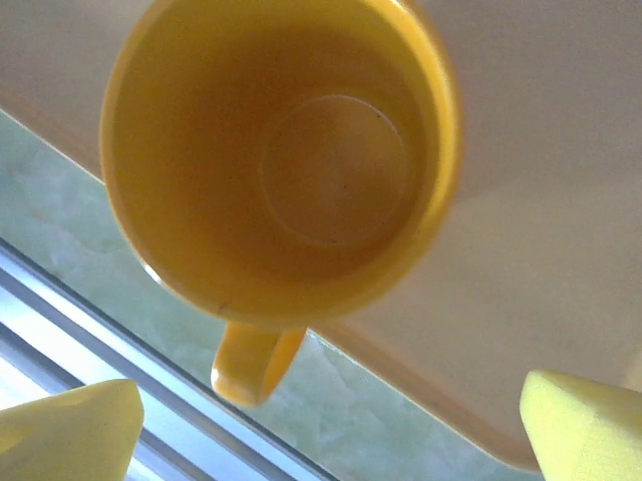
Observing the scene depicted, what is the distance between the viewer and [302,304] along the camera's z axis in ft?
0.307

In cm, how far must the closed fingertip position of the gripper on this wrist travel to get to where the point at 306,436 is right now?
12.3

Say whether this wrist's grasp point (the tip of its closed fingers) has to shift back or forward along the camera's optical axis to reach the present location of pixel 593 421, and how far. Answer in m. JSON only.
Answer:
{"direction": "back", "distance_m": 0.023}

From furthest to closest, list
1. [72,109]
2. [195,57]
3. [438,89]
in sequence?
[72,109] > [195,57] > [438,89]

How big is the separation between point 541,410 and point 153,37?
0.120 m

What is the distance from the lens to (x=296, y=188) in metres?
0.174

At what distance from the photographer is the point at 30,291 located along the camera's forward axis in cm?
22.2

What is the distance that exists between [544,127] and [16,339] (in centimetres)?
30.0

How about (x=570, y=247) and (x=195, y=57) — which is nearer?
(x=195, y=57)

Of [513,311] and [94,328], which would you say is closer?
[513,311]

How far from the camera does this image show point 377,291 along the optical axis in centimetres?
8.3

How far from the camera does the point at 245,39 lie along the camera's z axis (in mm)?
105

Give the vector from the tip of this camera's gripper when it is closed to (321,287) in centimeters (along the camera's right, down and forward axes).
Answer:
(-0.2, -2.5, 0.9)

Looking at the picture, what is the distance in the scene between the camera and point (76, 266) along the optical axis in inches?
8.40

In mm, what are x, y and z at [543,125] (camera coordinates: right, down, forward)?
(90, -48, 160)

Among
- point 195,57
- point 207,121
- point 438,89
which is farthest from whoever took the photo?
point 207,121

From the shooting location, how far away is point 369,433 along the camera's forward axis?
191mm

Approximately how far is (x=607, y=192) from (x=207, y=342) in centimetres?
19.6

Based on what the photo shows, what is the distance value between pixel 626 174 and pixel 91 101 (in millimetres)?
248

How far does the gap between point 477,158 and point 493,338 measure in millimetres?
79

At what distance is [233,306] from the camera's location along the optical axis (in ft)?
0.301

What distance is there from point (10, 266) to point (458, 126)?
25.6 cm

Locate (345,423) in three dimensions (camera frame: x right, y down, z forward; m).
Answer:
(0.011, 0.091, 0.193)

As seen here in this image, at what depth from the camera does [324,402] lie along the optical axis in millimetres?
194

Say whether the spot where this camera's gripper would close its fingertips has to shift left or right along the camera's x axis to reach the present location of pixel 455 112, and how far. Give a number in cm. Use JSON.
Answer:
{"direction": "right", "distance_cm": 2.4}

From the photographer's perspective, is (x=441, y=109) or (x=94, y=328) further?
(x=94, y=328)

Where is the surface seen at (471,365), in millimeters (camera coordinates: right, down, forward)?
(66, 55, 172)
